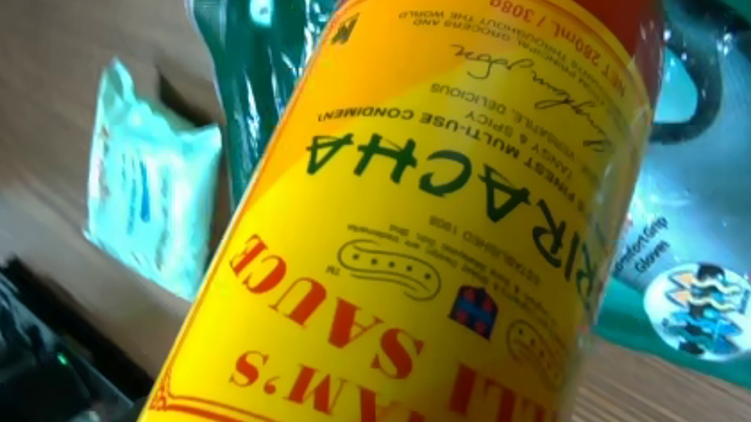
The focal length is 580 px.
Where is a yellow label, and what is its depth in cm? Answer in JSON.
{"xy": [437, 201], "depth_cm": 6.7}
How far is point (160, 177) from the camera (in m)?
0.289
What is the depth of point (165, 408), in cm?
6.6
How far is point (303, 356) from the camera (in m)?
0.061
